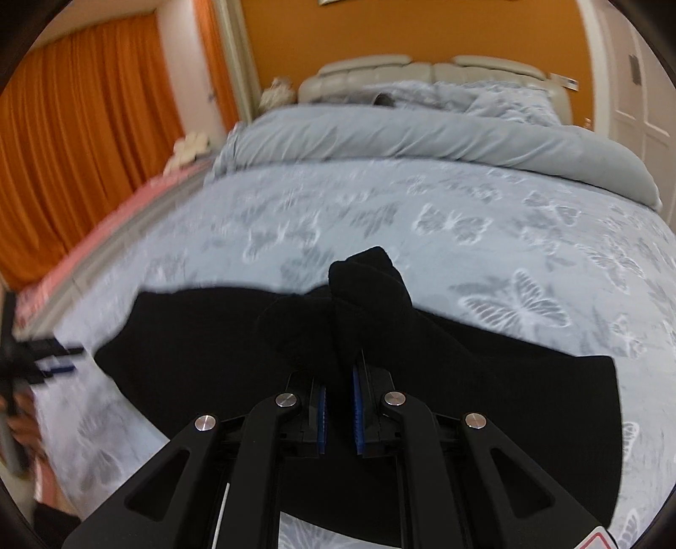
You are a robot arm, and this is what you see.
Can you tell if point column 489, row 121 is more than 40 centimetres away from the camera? Yes.
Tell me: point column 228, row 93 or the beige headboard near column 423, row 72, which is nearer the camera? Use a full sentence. Between point column 228, row 93 and the beige headboard near column 423, row 72, the one that comes first in depth is the beige headboard near column 423, row 72.
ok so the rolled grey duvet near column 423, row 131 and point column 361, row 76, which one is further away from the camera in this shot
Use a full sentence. Between the rolled grey duvet near column 423, row 131 and point column 361, row 76, the one lying at greater depth is point column 361, row 76.
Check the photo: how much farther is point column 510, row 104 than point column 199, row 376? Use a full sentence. Taking point column 199, row 376 as the reference, point column 510, row 104 is farther away by 52 centimetres.
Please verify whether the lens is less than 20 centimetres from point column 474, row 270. No.
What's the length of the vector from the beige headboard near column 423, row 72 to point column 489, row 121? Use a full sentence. The distance of the beige headboard near column 423, row 72 from point column 489, row 121 is about 100 centimetres.
